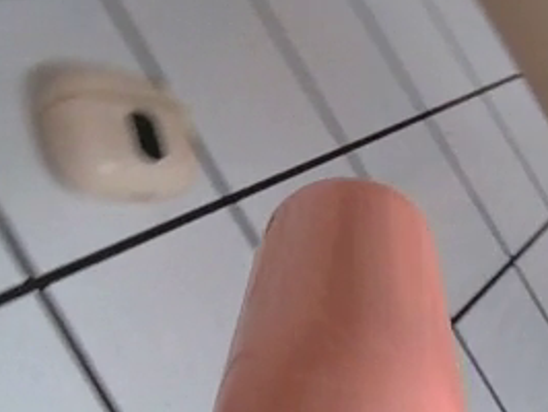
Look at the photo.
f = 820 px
Q: At what distance from the camera does the cream rounded charging case appear? Measure in cm.
A: 26.0
Q: To grasp the cream rounded charging case, what opening width is needed? Measure in cm.
A: 5.2
